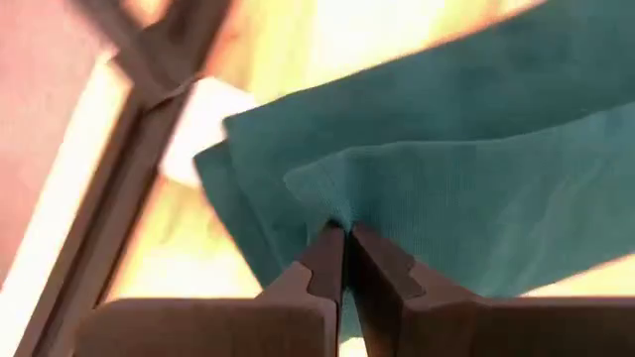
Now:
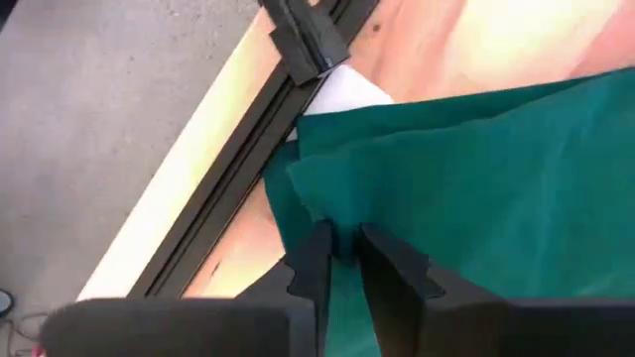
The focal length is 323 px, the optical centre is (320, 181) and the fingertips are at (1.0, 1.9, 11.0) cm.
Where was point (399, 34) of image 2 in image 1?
[257, 38]
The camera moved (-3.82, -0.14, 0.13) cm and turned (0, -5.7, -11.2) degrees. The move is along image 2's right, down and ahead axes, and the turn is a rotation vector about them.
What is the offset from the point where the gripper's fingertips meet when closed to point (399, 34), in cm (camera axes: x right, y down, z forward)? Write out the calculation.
In image 1: (257, 38)
Lens distortion: small
Corrected for the turn = (257, 38) rotated by (0, 5.7, 11.2) degrees = (318, 33)
Disparity in x = 318 - 399 = -81 px
Pixels from centre = 318 - 320 = -2 px
Depth = (focal length * move right - pixels from centre * move ahead) / disparity = (323 * (-3.82) - (-2) * 0.13) / (-81) = (-1233.86 - (-0.26)) / (-81) = -1233.6 / (-81) = 15.2 cm
Right of the camera = (x - centre x) * depth / focal length = (399 - 320) * 15.2 / 323 = 3.7 cm
Down from the camera = (y - centre y) * depth / focal length = (34 - 181) * 15.2 / 323 = -6.9 cm
Offset = (right, down, depth) - fingertips = (3.7, -6.9, 15.2) - (1.0, 1.9, 11.0) = (2.7, -8.8, 4.2) cm
Between the fingers? no
